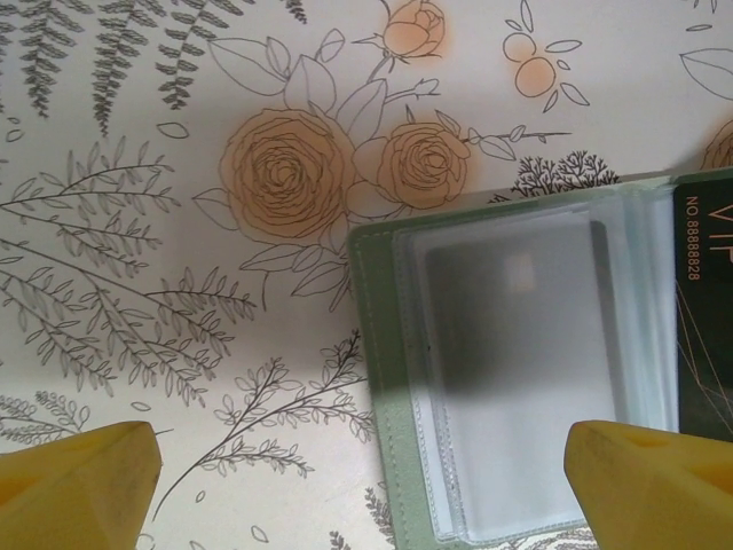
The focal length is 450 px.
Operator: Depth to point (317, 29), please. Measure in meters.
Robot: 0.131
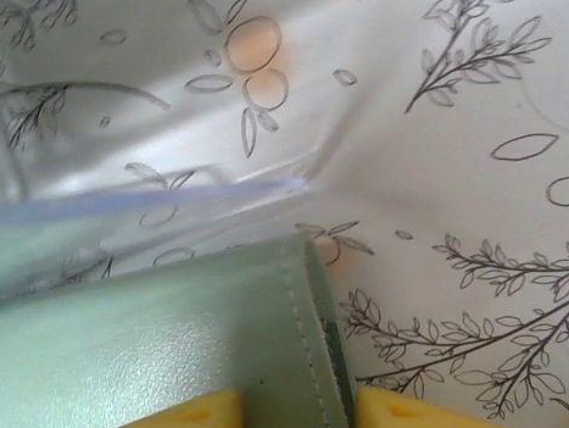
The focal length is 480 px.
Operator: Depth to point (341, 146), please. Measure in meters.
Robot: 0.098
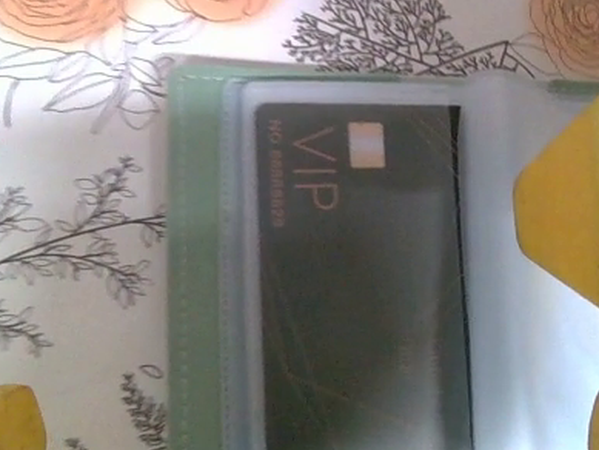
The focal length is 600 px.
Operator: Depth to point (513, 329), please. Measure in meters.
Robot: 0.136
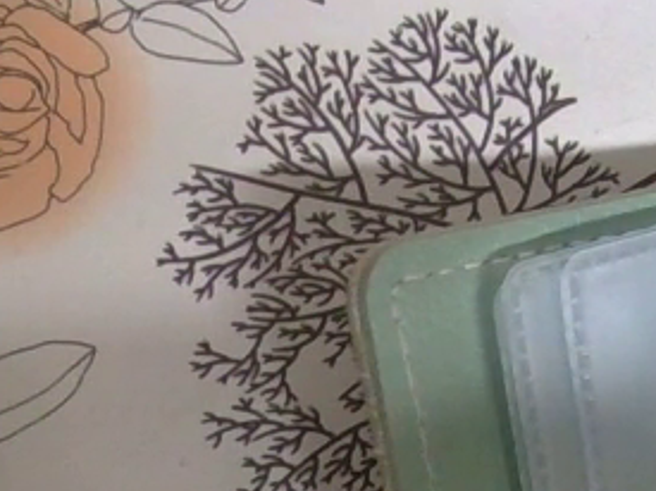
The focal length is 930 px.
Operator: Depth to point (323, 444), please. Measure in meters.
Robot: 0.096
